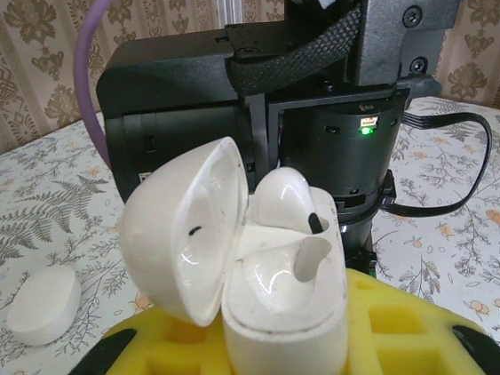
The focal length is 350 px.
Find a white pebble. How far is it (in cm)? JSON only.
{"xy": [40, 304], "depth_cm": 25.5}
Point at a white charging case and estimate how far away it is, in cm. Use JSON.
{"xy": [284, 295], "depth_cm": 5.5}
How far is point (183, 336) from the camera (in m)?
0.064
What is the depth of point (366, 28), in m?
0.105
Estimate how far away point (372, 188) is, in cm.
16.9
